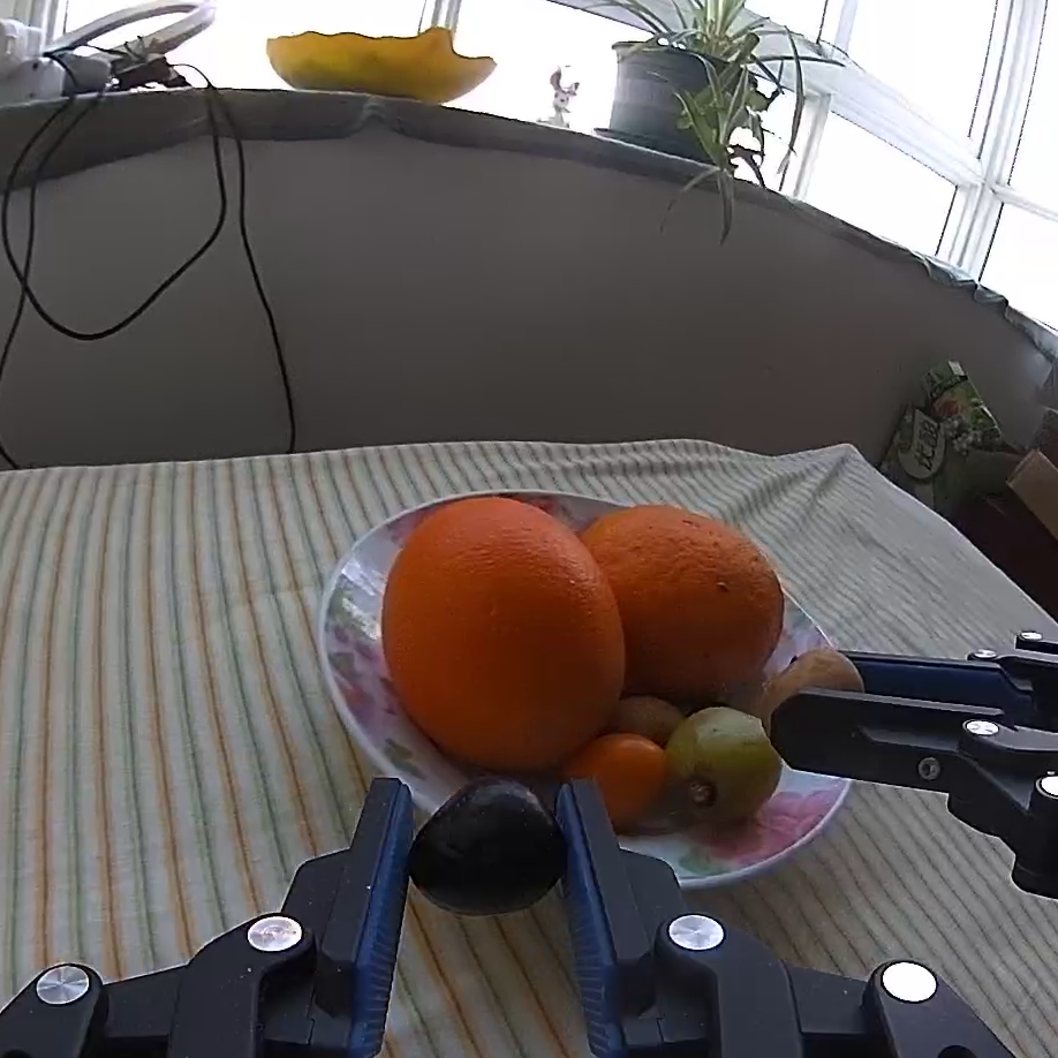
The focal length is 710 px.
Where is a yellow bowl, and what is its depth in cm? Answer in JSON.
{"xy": [384, 60], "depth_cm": 39.8}
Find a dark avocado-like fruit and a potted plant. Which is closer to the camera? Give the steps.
Dark avocado-like fruit: pixel (488, 847), depth: about 10.5 cm
Potted plant: pixel (672, 82), depth: about 46.0 cm
Depths: 10.5 < 46.0
Answer: dark avocado-like fruit
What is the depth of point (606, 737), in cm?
18.4
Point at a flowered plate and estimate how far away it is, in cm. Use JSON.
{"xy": [741, 844], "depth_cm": 17.0}
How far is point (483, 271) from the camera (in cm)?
51.5
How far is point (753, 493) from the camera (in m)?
0.39
